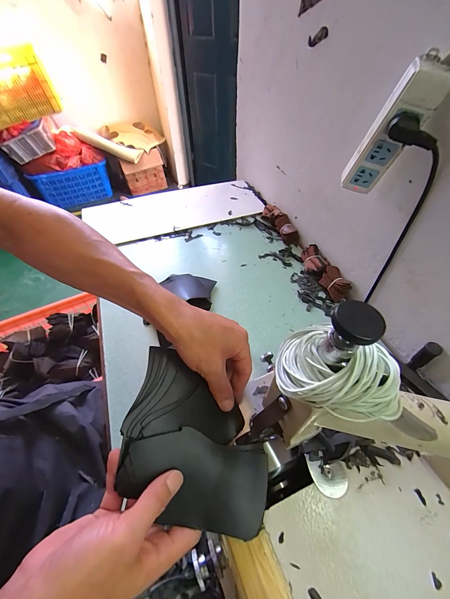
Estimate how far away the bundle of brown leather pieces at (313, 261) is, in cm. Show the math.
Edge pixels: (303, 249), (322, 275)
Actual size ≈ 8.3 cm
Size in pixels = √((322 − 303)² + (275 − 249)²) = 32 px
Focal length ≈ 260 px
Depth = focal length × actual size ÷ size in pixels = 260 × 8.3 ÷ 32 = 67.4 cm
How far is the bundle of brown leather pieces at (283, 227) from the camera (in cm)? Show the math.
Edge pixels: (265, 205), (298, 244)
Actual size ≈ 15.2 cm
Size in pixels = √((298 − 265)² + (244 − 205)²) = 51 px
Depth = focal length × actual size ÷ size in pixels = 260 × 15.2 ÷ 51 = 77.5 cm
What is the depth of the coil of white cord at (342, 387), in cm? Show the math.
Edge pixels: (276, 358), (402, 406)
Actual size ≈ 8.1 cm
Size in pixels = √((402 − 276)² + (406 − 358)²) = 135 px
Depth = focal length × actual size ÷ size in pixels = 260 × 8.1 ÷ 135 = 15.6 cm
